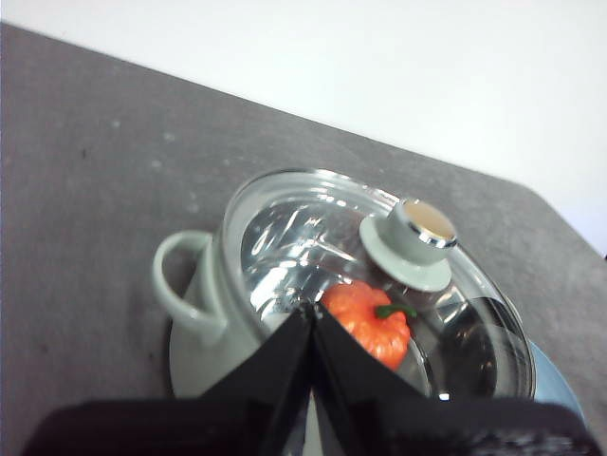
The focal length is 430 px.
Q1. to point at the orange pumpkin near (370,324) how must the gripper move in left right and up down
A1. 4.4 cm to the right and 10.7 cm down

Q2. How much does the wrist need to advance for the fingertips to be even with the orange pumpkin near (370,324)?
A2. 15.9 cm

